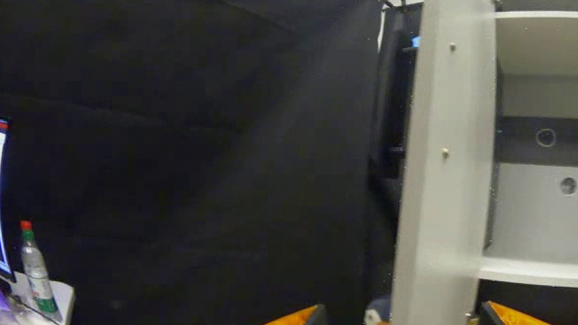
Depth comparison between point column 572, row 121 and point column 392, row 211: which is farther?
Point column 392, row 211.

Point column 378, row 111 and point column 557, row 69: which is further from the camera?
Point column 378, row 111.

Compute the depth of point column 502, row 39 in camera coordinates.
Around 433 mm.

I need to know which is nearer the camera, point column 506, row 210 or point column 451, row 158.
Point column 451, row 158.

